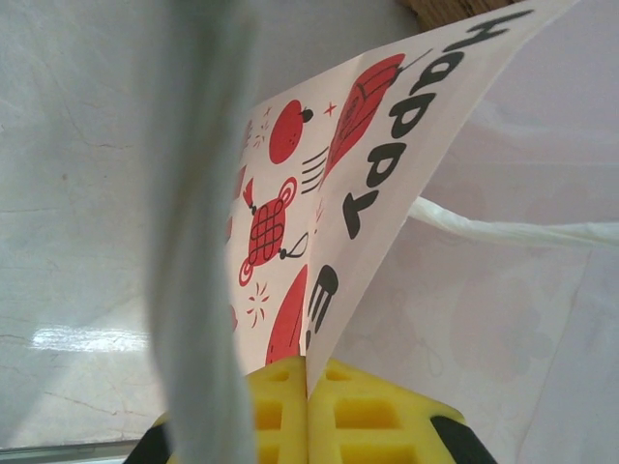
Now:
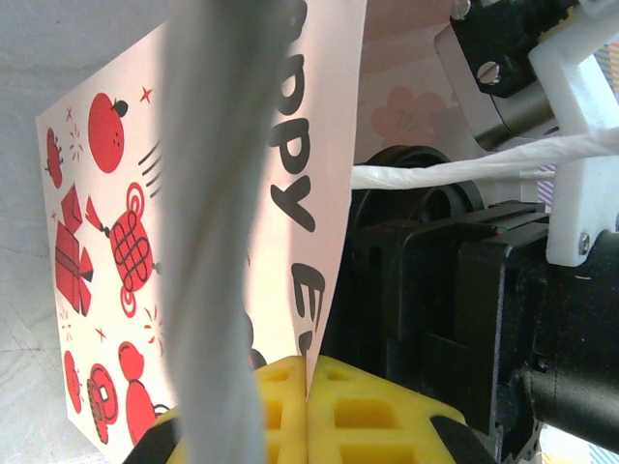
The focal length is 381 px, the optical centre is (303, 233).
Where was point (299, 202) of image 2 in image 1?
moved
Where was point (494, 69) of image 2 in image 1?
out of view
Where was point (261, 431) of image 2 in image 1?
on the gripper
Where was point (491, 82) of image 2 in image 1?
out of view
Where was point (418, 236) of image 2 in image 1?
moved
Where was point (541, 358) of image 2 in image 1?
out of view
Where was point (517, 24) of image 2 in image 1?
out of view
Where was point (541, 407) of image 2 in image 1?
moved
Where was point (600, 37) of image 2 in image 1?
out of view
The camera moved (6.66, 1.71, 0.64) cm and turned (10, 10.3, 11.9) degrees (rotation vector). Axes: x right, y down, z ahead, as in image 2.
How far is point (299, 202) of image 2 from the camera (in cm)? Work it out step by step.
Match in image 1: it moved, so can't triangulate
Depth ≈ 9.6 cm
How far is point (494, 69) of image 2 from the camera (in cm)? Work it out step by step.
Match in image 1: out of view, so can't triangulate
Depth ≈ 9.7 cm
